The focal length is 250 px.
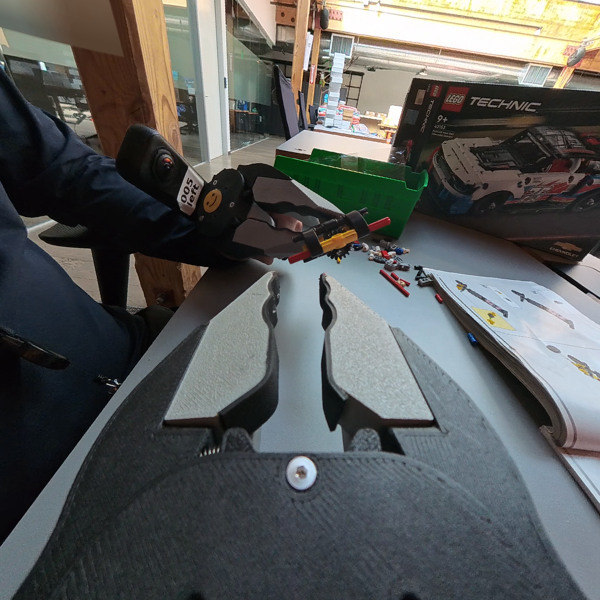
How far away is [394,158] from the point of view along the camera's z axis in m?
0.592

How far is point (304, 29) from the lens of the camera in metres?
3.858

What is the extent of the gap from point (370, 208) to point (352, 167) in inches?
8.34

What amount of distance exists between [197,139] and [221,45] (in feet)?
4.618

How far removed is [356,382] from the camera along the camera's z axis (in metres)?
0.073

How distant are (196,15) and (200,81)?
0.634 m

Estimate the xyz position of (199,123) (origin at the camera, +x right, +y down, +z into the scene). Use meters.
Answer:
(-1.560, -2.744, 3.909)

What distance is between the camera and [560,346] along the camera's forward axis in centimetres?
26.9

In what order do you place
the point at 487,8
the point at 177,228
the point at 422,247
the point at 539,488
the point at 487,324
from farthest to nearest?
the point at 487,8, the point at 422,247, the point at 177,228, the point at 487,324, the point at 539,488

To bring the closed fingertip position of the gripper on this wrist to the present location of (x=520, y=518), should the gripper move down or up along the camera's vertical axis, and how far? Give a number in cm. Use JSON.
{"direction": "down", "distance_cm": 5.5}

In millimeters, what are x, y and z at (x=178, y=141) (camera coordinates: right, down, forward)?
(-419, -545, 866)

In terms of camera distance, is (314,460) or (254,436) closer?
(314,460)

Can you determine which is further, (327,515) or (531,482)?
(531,482)

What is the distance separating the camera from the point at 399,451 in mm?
58

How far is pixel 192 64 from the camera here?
351.9cm

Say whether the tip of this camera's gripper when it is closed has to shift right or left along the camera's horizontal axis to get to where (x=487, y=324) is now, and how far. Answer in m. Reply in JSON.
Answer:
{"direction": "right", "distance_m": 0.205}

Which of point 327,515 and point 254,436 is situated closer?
point 327,515

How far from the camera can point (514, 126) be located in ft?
1.618

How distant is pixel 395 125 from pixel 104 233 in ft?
17.548

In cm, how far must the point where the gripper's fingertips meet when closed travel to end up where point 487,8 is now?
783.0

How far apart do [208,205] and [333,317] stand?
22.2 cm

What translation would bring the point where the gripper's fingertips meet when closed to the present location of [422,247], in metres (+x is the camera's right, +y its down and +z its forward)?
(0.231, -0.085, 0.323)

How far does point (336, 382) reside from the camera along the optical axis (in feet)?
0.239

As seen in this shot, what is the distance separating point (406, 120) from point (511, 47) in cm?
741.0

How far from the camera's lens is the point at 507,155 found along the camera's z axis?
20.38 inches

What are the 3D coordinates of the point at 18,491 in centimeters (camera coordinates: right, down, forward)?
(-18.3, 12.5, 16.4)

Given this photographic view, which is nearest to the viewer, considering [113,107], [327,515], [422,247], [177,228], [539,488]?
[327,515]
